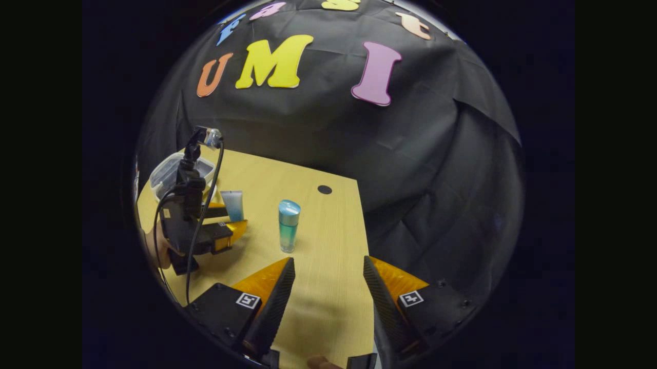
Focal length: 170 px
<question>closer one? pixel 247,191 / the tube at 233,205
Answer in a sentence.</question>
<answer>Between pixel 247,191 and the tube at 233,205, the one closer to the camera is the tube at 233,205.</answer>
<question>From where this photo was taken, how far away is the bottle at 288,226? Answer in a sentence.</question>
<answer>Looking through the camera, the bottle at 288,226 is about 31.1 centimeters away.</answer>
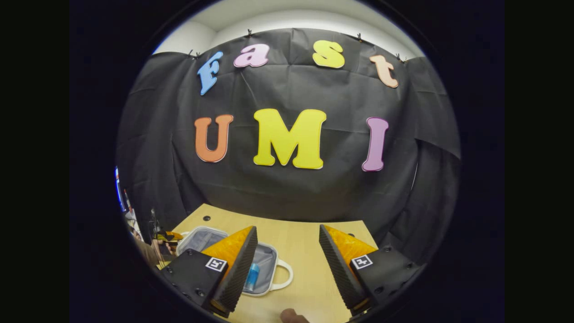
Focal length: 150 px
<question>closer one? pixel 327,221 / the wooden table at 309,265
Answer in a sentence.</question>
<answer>Between pixel 327,221 and the wooden table at 309,265, the one closer to the camera is the wooden table at 309,265.</answer>
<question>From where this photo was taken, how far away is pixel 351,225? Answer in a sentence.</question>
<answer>Looking through the camera, pixel 351,225 is about 76.3 centimeters away.</answer>
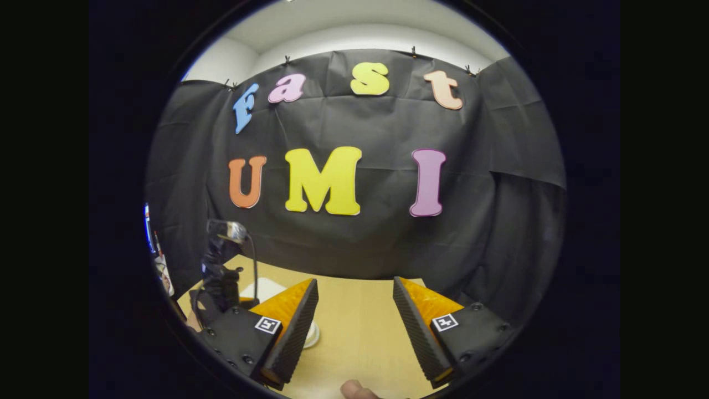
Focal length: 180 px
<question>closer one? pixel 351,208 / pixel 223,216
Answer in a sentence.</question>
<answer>Between pixel 351,208 and pixel 223,216, the one closer to the camera is pixel 351,208.</answer>
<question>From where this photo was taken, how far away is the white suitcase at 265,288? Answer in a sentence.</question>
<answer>Looking through the camera, the white suitcase at 265,288 is about 70.9 centimeters away.</answer>
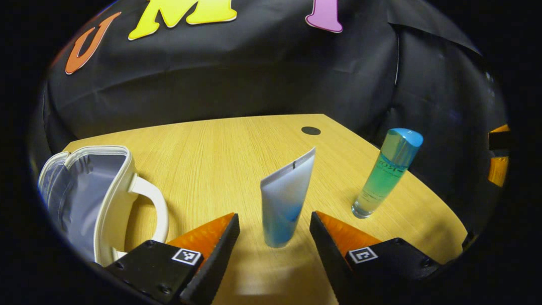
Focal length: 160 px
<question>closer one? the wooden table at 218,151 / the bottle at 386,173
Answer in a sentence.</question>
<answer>Between the wooden table at 218,151 and the bottle at 386,173, the one closer to the camera is the bottle.</answer>
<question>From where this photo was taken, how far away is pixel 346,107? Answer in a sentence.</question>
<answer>Looking through the camera, pixel 346,107 is about 54.0 centimeters away.</answer>
